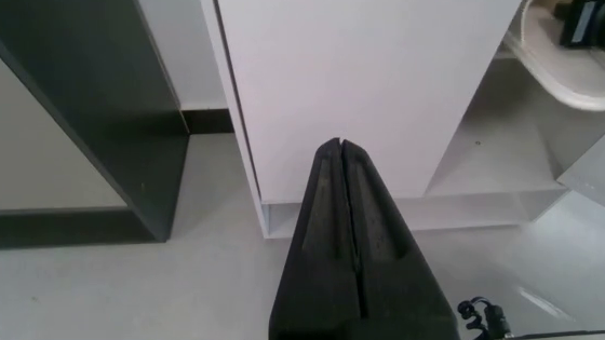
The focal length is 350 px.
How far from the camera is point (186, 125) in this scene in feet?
2.597

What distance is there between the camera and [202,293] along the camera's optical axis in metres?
0.612

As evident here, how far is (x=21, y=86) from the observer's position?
35.4 cm

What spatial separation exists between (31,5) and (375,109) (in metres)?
0.361

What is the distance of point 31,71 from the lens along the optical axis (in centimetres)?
34.7

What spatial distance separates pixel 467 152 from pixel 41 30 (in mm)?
601

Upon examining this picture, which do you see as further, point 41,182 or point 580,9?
point 41,182

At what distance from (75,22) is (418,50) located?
1.277 ft

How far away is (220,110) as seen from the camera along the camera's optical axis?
2.504 ft

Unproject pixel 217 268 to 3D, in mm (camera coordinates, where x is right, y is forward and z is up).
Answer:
(-151, 636, -176)

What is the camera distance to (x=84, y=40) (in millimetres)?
431

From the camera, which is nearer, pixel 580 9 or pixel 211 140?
pixel 580 9

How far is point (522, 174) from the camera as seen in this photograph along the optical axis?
0.560m

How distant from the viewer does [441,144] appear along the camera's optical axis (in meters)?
0.438

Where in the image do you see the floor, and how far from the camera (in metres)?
[97,291], 0.618 metres

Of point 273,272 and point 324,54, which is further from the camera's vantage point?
point 273,272

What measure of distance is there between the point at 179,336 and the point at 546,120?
0.701 meters

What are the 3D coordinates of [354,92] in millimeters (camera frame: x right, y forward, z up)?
(56, 367, 82)
